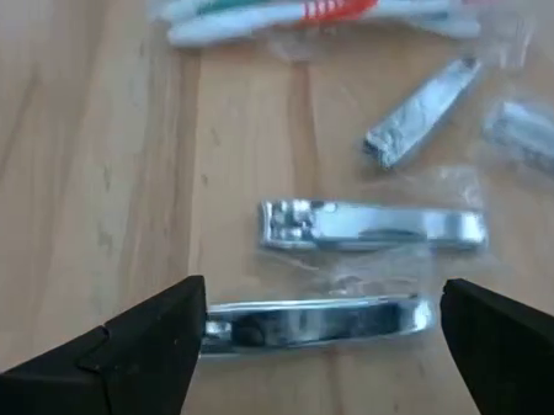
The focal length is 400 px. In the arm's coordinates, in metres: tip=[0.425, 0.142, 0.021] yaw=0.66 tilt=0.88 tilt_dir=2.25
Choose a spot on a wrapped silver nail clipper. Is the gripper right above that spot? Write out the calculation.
Wrapped silver nail clipper: pixel (309, 323)
Spot straight below the gripper: (319, 298)
Gap right in the picture ~ -0.003 m
Gap up in the picture ~ -0.007 m
Picture right, in the arm's axes = (cos(yaw), sin(yaw)) = (cos(0.66), sin(0.66)) = (0.790, 0.613)
Picture up, in the arm's axes = (-sin(yaw), cos(yaw)) = (-0.613, 0.790)
Move = gap right * picture right + gap up * picture up = -0.003 * (0.790, 0.613) + (-0.007) * (-0.613, 0.790) = (0.002, -0.007) m
Goal = tip + move = (0.425, 0.142) + (0.002, -0.007) = (0.427, 0.135) m
Length of the move = sqrt(0.002**2 + (-0.007)**2) = 0.007 m
Lined up (within 0.02 m)? 0.007 < 0.02, so yes
